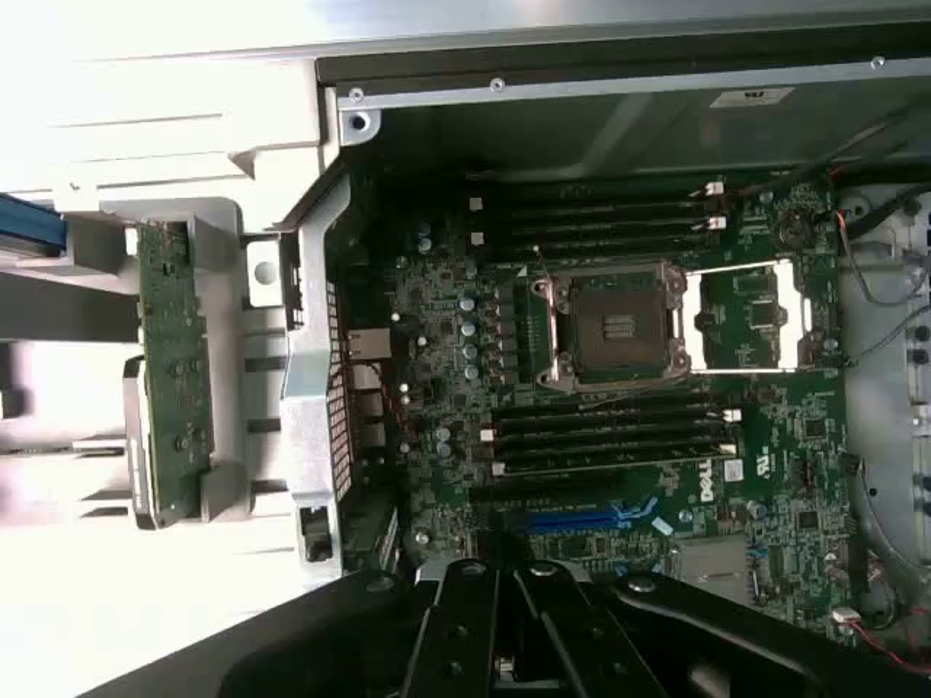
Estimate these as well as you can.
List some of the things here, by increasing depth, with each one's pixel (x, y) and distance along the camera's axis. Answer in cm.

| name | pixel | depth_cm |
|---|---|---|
| blue plastic part | [617, 518] | 35.2 |
| green motherboard | [608, 378] | 35.3 |

